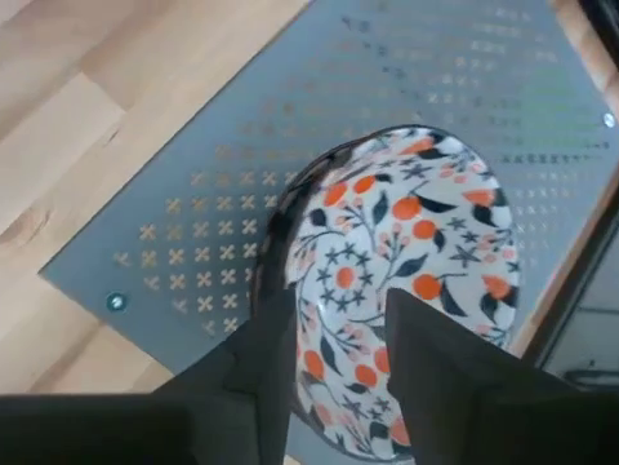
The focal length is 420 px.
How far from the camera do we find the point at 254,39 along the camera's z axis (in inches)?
14.11

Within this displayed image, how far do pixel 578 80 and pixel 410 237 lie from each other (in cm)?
22.0

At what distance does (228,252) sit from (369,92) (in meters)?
0.115

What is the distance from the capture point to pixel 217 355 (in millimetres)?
68

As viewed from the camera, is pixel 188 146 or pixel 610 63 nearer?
pixel 188 146

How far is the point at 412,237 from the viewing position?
7.08 inches

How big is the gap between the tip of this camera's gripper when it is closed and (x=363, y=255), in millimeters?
73

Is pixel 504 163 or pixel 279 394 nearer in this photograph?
pixel 279 394

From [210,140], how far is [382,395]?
0.133 meters

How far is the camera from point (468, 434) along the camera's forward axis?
0.064 metres

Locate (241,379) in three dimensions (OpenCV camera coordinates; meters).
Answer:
(-0.010, 0.021, 0.060)

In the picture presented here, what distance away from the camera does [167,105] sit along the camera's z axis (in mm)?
330

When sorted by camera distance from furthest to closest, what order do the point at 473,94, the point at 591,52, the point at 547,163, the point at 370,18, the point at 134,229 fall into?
the point at 591,52 > the point at 547,163 > the point at 473,94 > the point at 370,18 > the point at 134,229

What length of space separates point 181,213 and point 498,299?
14.1 cm

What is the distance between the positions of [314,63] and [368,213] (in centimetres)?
9.0

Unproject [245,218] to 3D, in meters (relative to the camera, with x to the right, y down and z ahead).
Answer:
(-0.031, -0.006, 0.199)

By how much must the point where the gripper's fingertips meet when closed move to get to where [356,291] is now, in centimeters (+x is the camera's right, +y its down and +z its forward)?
(1.1, 0.6, 7.1)

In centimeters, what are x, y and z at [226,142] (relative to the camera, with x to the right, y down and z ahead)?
(-3.9, -4.2, 19.5)

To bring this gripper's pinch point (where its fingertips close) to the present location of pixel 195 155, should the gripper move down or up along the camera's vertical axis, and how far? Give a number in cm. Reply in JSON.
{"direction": "up", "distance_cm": 5.4}

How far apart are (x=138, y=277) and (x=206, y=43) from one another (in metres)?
0.239

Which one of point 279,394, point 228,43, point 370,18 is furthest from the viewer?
point 228,43

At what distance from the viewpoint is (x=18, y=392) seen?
0.944 feet

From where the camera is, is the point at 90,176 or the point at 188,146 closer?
the point at 188,146

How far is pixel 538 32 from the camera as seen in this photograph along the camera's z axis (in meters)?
0.282

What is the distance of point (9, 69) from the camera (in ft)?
0.941

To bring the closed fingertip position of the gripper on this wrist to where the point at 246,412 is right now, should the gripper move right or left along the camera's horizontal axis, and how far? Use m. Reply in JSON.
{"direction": "left", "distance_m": 0.017}

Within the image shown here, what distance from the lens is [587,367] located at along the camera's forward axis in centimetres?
188.7
